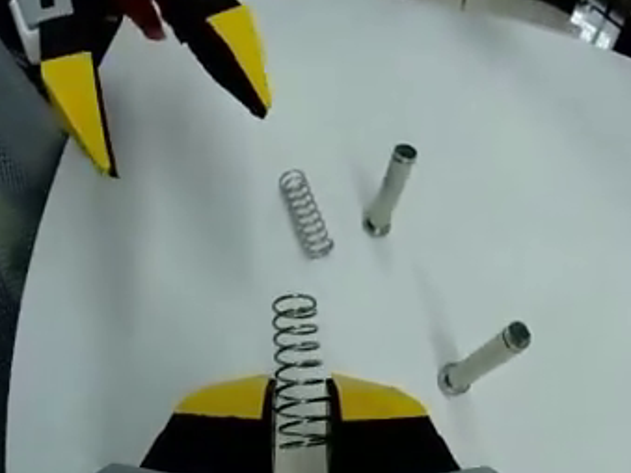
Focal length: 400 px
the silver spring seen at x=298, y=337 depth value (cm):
18.4
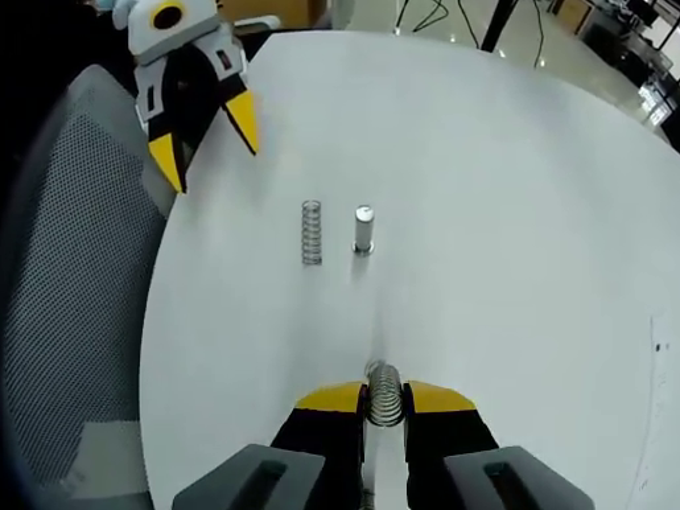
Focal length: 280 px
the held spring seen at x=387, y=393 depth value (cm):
11.1
